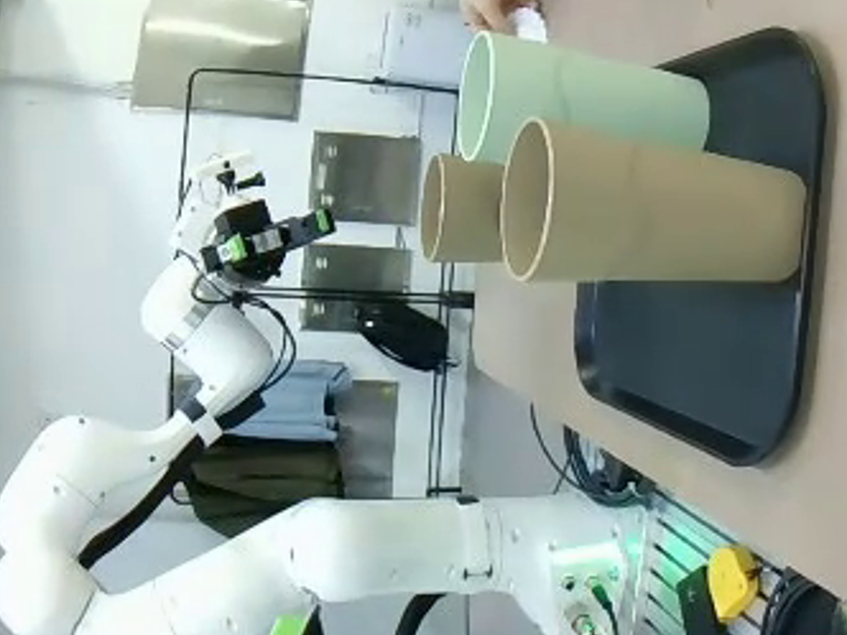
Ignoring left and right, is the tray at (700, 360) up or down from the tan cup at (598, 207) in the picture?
Down.
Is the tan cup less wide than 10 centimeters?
Yes.
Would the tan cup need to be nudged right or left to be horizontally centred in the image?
Left.
